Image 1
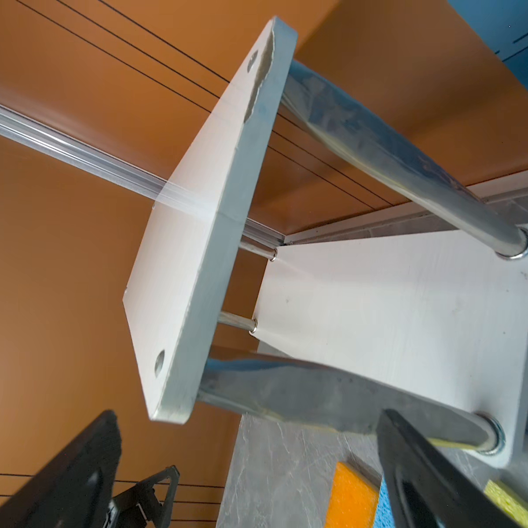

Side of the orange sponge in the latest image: right.
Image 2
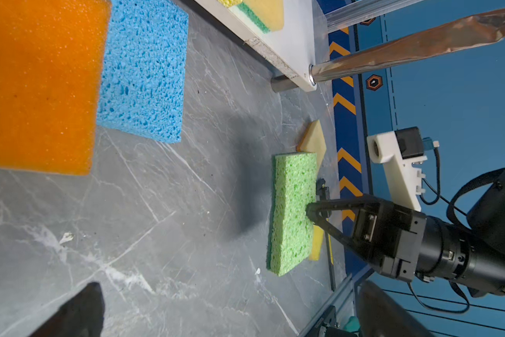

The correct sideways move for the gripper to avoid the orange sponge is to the right.
